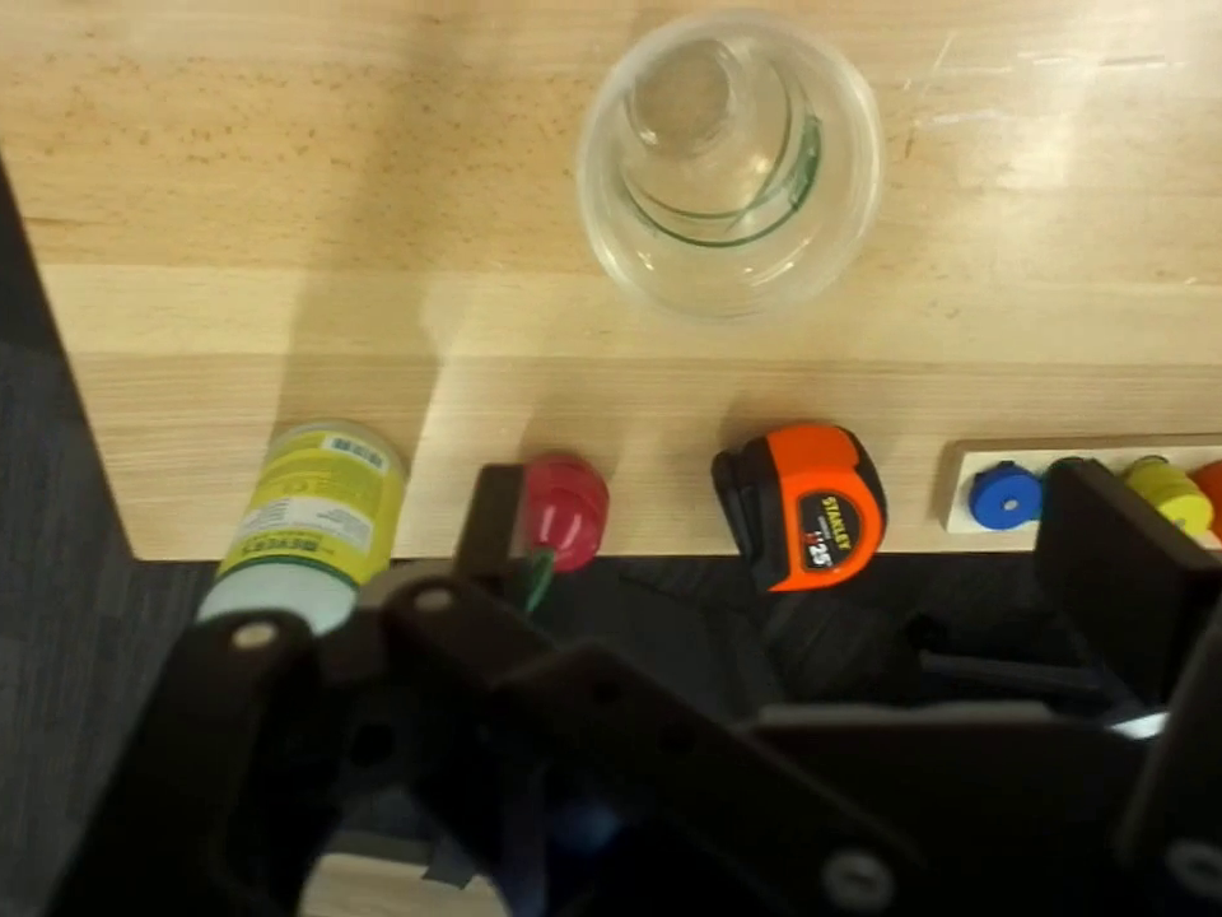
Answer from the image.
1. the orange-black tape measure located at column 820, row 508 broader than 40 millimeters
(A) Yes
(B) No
A
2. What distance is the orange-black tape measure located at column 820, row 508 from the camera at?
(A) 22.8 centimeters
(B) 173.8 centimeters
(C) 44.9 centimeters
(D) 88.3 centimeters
C
